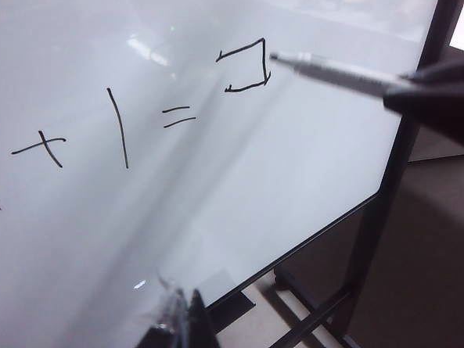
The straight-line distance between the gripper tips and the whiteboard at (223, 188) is 28 cm.
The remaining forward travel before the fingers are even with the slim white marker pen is 17 cm.
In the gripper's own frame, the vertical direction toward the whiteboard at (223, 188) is down.
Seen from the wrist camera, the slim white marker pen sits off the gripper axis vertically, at 1 cm up.
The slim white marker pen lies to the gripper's right.
